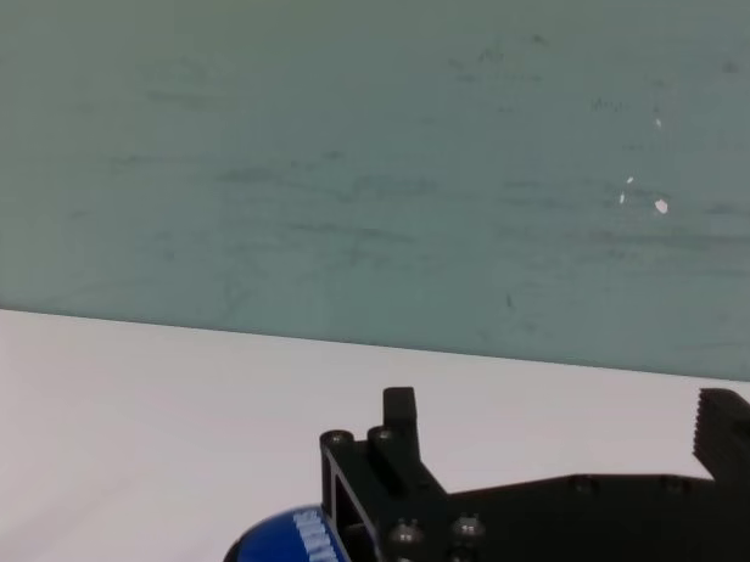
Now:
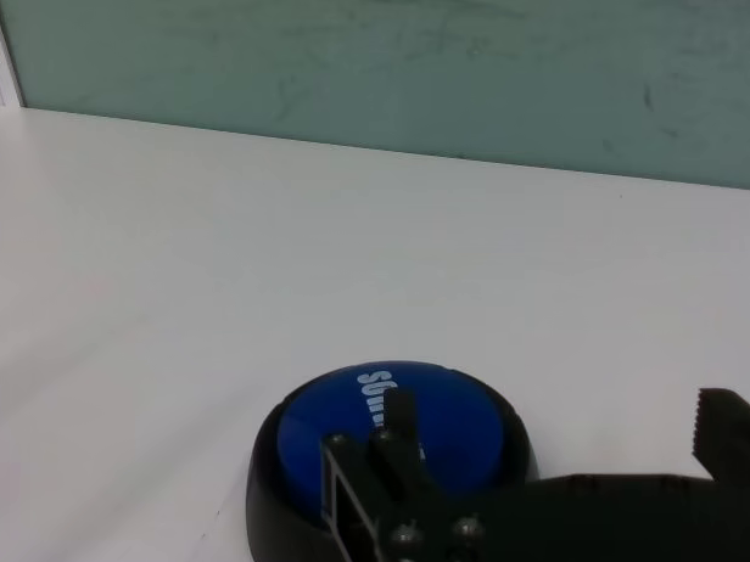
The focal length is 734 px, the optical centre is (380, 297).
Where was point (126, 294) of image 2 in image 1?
[103, 469]
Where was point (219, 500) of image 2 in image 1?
out of view
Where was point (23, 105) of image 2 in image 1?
out of view
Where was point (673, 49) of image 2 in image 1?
[524, 266]
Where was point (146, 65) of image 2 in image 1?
[111, 273]
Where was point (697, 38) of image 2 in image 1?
[539, 259]
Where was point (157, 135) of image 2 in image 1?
[118, 331]
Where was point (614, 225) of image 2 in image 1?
[490, 398]
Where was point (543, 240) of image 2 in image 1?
[437, 411]
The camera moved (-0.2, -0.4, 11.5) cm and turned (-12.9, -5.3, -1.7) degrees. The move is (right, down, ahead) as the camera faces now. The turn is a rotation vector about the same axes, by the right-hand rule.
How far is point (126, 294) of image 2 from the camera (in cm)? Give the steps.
Same point in image 1: (103, 469)
Lens distortion: small
With the camera's turn undone = (103, 469) rotated by (12.9, 5.3, 1.7) degrees = (182, 291)
Disparity in x = 182 - 126 = 56 px
Pixels from centre = 182 - 380 = -198 px
Depth = (focal length · move right - pixels from centre · move ahead) / disparity = (734 · (-0.2) - (-198) · 11.5) / 56 = (-146.8 - (-2277)) / 56 = 2130.2 / 56 = 38.0 cm
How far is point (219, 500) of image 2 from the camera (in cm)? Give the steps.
Same point in image 1: out of view, so can't triangulate
Depth ≈ 24.3 cm
